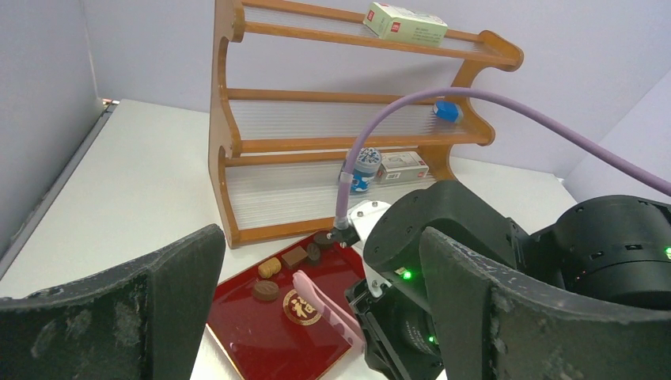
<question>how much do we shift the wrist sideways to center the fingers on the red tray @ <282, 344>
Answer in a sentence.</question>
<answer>For the fingers to line up with the red tray, the hand should shift 6 cm left.</answer>
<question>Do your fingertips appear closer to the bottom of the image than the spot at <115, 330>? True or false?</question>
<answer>False.</answer>
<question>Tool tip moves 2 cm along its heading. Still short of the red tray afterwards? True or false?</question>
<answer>True</answer>
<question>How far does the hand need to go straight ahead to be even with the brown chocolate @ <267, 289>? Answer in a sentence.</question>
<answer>Only counting the approach direction, the brown chocolate @ <267, 289> is forward of the fingertip plane by 11 cm.</answer>
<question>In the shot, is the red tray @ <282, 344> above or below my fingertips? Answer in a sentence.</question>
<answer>The red tray @ <282, 344> appears below the fingertips in the shot.</answer>
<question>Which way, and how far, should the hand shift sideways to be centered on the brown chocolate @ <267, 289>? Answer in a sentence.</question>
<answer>To be in line with the brown chocolate @ <267, 289>, the fingertips should slide 9 cm left.</answer>
